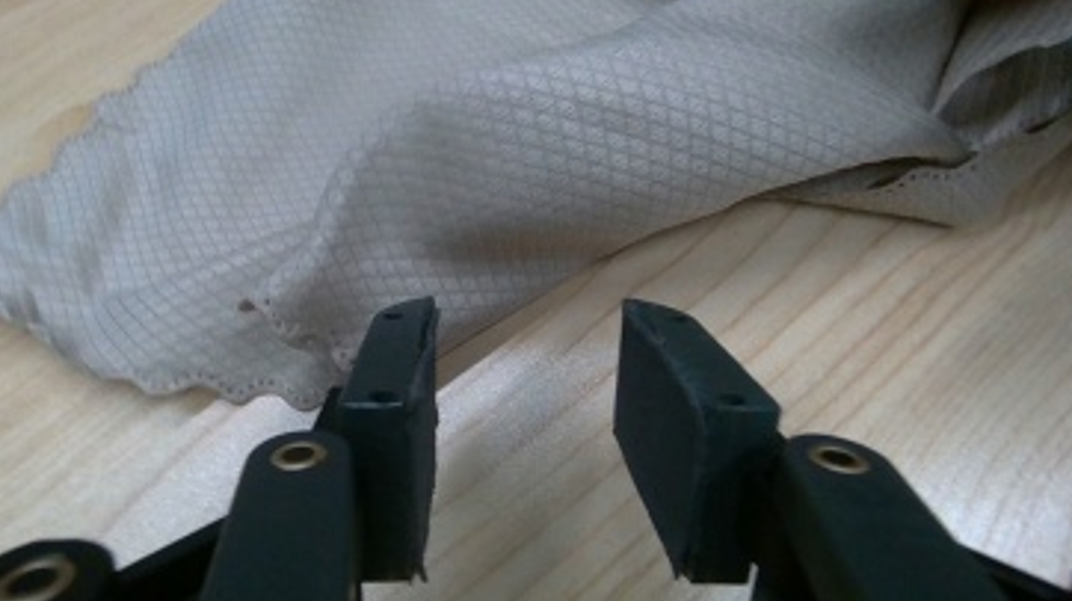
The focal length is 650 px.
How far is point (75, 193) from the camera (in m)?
0.154
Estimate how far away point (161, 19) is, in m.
0.177
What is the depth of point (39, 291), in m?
0.143
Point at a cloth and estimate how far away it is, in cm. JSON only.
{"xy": [419, 131], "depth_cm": 9.3}
